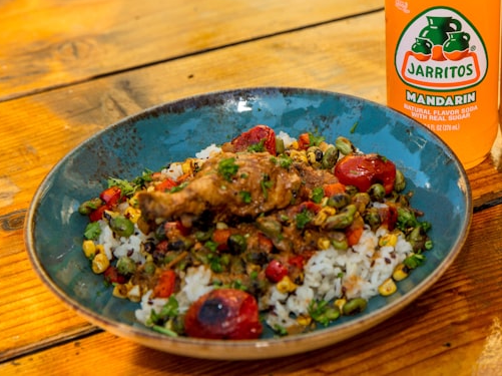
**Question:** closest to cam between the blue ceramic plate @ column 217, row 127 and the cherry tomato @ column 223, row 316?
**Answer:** The cherry tomato

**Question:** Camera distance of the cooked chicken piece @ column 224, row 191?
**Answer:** Around 78.9cm

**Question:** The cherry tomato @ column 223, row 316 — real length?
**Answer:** Around 3.4cm

